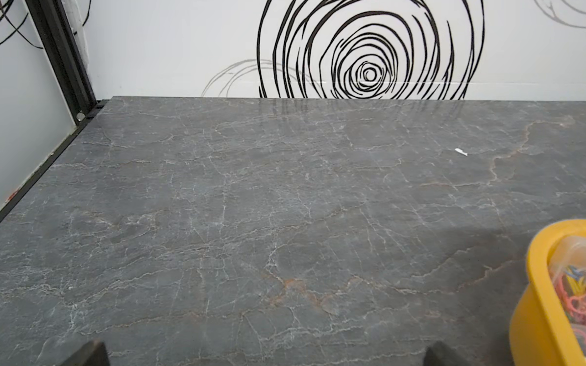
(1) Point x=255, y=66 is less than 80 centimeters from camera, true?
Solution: Yes
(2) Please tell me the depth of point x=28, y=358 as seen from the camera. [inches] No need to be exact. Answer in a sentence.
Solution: In this image, the depth of point x=28, y=358 is roughly 8 inches.
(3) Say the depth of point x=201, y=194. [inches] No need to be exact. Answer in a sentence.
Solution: The z-distance from the camera to point x=201, y=194 is 12 inches.
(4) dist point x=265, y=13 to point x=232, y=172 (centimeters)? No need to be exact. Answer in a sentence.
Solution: Point x=232, y=172 lies at a distance from point x=265, y=13 of about 24 centimeters.
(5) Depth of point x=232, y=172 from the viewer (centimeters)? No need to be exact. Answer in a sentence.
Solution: The depth of point x=232, y=172 is 34 centimeters.
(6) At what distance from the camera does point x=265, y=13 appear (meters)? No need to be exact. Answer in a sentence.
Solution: In camera coordinates, point x=265, y=13 has a depth of 0.44 meters.
